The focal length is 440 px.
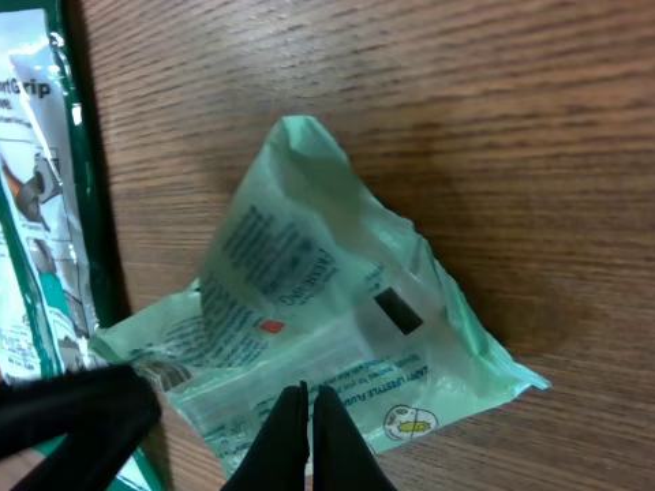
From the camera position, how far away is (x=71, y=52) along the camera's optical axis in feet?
0.505

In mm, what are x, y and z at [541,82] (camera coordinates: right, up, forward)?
(42, 32, 89)

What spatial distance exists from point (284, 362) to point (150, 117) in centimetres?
9.4

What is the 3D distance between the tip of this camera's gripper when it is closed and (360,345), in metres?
0.021

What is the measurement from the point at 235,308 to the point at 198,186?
5.4 centimetres

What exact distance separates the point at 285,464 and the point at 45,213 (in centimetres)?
17.1

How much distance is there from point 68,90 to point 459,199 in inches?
5.62

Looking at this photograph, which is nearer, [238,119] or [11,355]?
[238,119]

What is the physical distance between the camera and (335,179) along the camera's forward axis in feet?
0.315

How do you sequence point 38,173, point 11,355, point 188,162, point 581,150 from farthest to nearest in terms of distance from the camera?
point 11,355 → point 38,173 → point 188,162 → point 581,150

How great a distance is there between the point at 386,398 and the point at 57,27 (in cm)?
15.9

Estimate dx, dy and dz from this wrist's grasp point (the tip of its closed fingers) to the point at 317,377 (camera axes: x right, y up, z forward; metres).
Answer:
(0.001, 0.000, 0.022)

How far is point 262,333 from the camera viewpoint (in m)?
0.118

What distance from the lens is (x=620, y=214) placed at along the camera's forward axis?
8.9 centimetres

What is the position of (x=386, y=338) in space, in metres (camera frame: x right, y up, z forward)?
(0.014, -0.022, 0.106)

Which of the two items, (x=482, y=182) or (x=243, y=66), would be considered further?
(x=243, y=66)

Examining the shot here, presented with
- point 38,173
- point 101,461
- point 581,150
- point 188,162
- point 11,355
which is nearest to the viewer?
point 581,150

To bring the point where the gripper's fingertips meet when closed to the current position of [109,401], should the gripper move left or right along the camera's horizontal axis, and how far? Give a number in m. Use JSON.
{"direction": "left", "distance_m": 0.056}

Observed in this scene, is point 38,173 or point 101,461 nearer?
point 101,461

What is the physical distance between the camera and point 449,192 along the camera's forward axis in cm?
10.5

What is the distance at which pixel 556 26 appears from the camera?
84mm

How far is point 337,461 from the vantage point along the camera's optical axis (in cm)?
6.2

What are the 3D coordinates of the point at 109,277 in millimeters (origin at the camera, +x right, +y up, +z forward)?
(-96, -14, 191)

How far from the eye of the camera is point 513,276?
10.4 cm

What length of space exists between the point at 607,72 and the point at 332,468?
8.4cm

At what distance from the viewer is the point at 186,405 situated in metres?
0.142

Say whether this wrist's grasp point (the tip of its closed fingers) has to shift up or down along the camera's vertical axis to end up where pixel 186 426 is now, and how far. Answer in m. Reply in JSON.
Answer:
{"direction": "down", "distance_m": 0.052}
